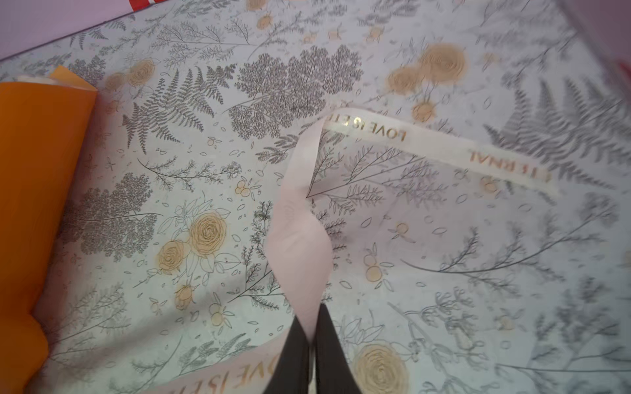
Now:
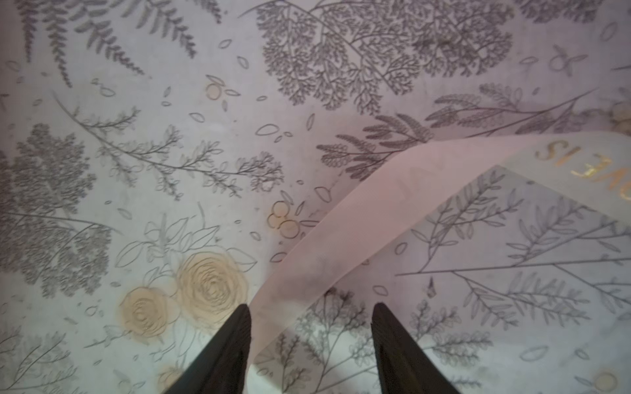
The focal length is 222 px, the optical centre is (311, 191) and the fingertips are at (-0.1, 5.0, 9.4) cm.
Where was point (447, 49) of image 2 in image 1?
[302, 109]
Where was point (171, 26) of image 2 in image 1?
[193, 122]
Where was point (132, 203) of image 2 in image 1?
[169, 198]
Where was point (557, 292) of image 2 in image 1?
[368, 190]
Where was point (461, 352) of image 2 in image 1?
[333, 231]
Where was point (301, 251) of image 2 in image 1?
[251, 201]
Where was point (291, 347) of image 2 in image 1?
[249, 253]
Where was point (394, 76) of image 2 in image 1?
[284, 121]
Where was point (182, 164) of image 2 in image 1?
[195, 175]
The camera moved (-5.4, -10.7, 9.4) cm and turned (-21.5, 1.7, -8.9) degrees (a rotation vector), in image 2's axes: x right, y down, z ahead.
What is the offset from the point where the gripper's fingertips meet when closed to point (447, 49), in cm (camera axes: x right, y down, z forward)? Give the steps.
In image 1: (302, 109)
Lens distortion: small
With the camera's turn undone = (302, 109) rotated by (21.5, -1.7, 8.9) degrees = (316, -8)
Parallax in x = 316 - 447 = -131 px
Pixels from centre = 316 - 311 = 5 px
Depth = (focal length * move right - pixels from centre * move ahead) / parallax = (222 * (-5.4) - 5 * 9.4) / (-131) = (-1198.8 - 47) / (-131) = -1245.8 / (-131) = 9.5 cm
Right of the camera ~ 5.8 cm
Down from the camera ~ -5.7 cm
From the fingertips = (right, down, depth) - fingertips = (5.8, -5.7, 9.5) - (-0.1, 5.0, 9.4) = (5.9, -10.7, 0.1) cm
Between the fingers? no
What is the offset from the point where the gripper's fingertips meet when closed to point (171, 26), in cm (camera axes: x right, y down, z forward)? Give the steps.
In image 1: (193, 122)
Lens distortion: small
With the camera's turn undone = (193, 122) rotated by (21.5, -1.7, 8.9) degrees = (177, -15)
Parallax in y = -15 - 26 = -41 px
Pixels from centre = -15 - 191 = -206 px
Depth = (focal length * move down - pixels from centre * move ahead) / parallax = (222 * (-10.7) - (-206) * 9.4) / (-41) = (-2375.4 - (-1936.4)) / (-41) = -439 / (-41) = 10.7 cm
Right of the camera ~ -6.8 cm
Down from the camera ~ -7.5 cm
From the fingertips = (right, down, depth) - fingertips = (-6.8, -7.5, 10.7) - (-0.1, 5.0, 9.4) = (-6.7, -12.5, 1.3) cm
Between the fingers? no
